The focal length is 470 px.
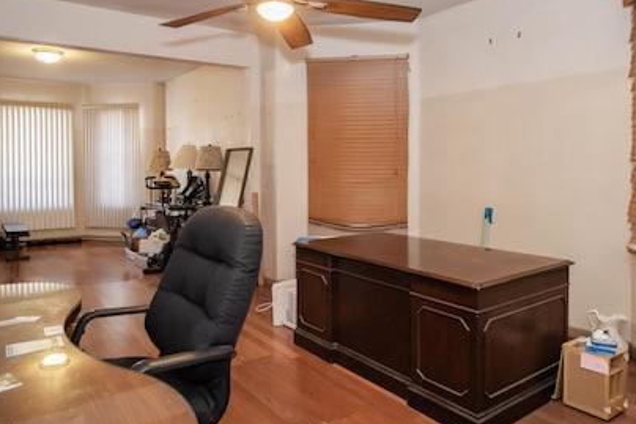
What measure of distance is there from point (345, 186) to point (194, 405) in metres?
3.30

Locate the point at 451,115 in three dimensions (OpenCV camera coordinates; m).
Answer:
(1.22, -0.89, 4.28)

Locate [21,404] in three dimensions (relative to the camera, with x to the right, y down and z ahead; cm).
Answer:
(-69, 44, 115)

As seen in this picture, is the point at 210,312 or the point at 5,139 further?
the point at 5,139

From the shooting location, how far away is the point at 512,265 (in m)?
2.59

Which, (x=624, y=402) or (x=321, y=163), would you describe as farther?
(x=321, y=163)

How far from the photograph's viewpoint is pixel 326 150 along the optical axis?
4826 millimetres

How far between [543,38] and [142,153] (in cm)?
652

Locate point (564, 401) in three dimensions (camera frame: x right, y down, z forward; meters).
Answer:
(1.35, 1.02, 2.67)

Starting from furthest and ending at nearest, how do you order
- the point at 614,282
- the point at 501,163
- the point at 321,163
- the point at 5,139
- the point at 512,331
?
the point at 5,139 → the point at 321,163 → the point at 501,163 → the point at 614,282 → the point at 512,331

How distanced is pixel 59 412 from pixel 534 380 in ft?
7.77

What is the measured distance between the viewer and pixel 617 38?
10.2 feet

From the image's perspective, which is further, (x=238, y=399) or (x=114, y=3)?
(x=114, y=3)

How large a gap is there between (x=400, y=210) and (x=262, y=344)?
6.32ft

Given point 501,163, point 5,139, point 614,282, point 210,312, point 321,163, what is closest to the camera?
point 210,312

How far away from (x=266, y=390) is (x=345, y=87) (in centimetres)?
296

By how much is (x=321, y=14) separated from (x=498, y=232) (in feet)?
8.21

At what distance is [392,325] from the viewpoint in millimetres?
2818

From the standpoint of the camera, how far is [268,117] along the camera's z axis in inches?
198

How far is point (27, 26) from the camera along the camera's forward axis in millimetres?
3863

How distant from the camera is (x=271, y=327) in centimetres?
398

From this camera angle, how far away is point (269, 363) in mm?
3282

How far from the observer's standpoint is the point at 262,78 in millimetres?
5157
